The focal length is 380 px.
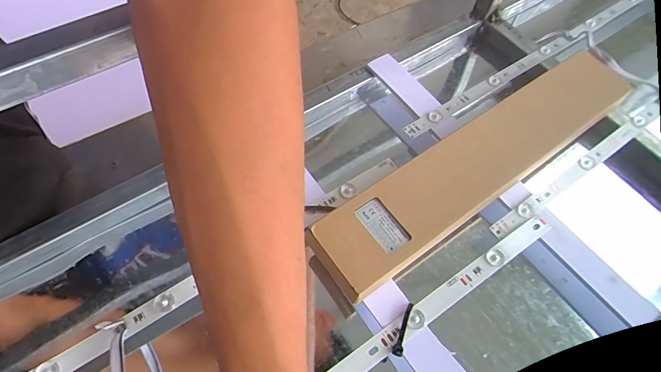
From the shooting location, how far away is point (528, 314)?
0.28 m

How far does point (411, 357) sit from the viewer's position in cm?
24.7

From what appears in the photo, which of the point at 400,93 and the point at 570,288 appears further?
the point at 400,93

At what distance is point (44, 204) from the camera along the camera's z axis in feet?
1.04

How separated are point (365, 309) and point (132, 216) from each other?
0.656 ft

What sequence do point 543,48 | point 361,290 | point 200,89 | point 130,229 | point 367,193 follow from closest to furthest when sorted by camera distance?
point 200,89, point 361,290, point 367,193, point 130,229, point 543,48

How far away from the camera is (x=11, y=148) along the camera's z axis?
31.8cm

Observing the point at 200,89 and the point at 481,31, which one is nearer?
the point at 200,89

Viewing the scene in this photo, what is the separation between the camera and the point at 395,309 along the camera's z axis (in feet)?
0.86

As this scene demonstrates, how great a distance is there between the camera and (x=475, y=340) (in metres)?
0.28

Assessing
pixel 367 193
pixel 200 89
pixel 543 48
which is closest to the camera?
pixel 200 89

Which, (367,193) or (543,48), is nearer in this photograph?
(367,193)

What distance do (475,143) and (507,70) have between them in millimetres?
107

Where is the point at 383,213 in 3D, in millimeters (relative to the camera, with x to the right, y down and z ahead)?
(37, 20, 272)

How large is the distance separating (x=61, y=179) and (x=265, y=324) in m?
0.26

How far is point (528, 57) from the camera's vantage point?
38.2 cm

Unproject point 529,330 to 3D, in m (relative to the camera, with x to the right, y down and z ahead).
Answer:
(0.143, 0.104, 0.276)

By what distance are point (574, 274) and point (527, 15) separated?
32.3 cm

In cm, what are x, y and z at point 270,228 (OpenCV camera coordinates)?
(-2.7, 1.9, 17.0)

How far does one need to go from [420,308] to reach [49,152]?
32.8cm

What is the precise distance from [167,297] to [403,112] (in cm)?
25.0

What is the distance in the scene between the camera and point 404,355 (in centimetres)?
24.8

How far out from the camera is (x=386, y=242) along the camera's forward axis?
264mm
